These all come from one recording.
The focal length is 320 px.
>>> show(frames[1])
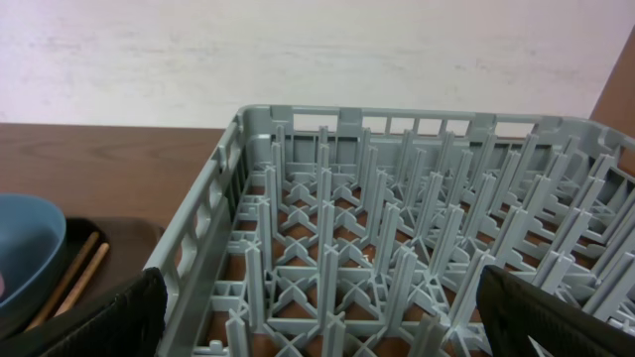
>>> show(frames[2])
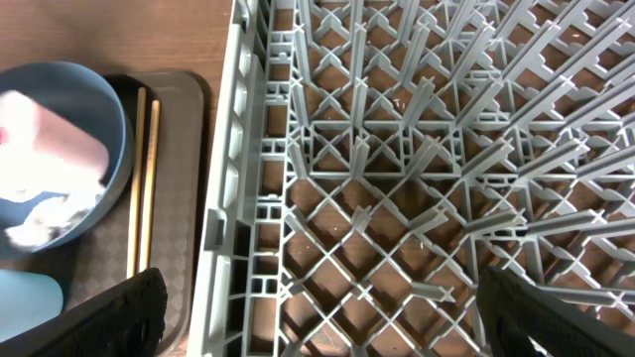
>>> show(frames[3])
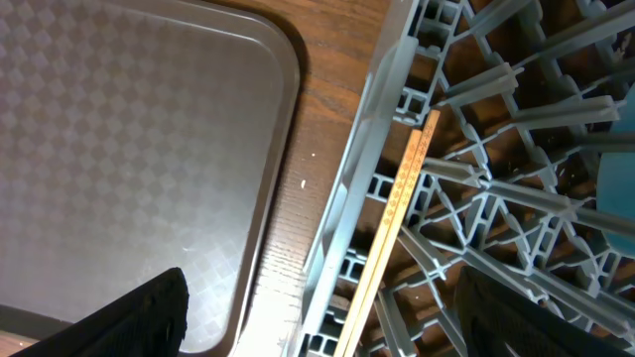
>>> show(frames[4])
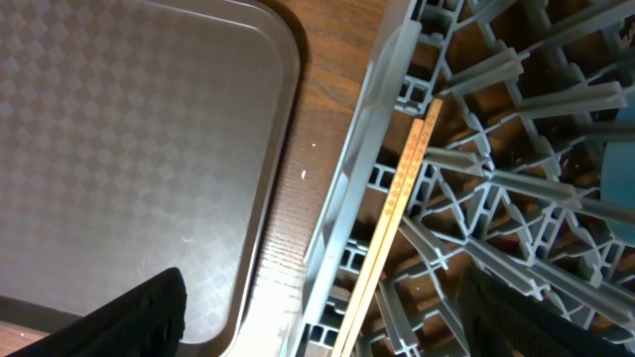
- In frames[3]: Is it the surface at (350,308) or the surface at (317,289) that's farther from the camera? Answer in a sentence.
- Of the surface at (350,308) and the surface at (317,289), the more distant from the viewpoint is the surface at (350,308).
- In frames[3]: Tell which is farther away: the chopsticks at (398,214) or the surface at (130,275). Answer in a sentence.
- Given the chopsticks at (398,214) and the surface at (130,275), the farther one from the lens is the surface at (130,275).
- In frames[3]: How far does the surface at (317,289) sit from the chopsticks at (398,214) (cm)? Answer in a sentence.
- distance from the chopsticks at (398,214) to the surface at (317,289) is roughly 9.7 centimeters
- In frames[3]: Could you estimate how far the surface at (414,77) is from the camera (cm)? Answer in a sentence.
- From the lens, the surface at (414,77) is about 24.2 centimeters away.
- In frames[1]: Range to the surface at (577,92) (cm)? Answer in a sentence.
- The range from the camera to the surface at (577,92) is 56.9 centimeters.
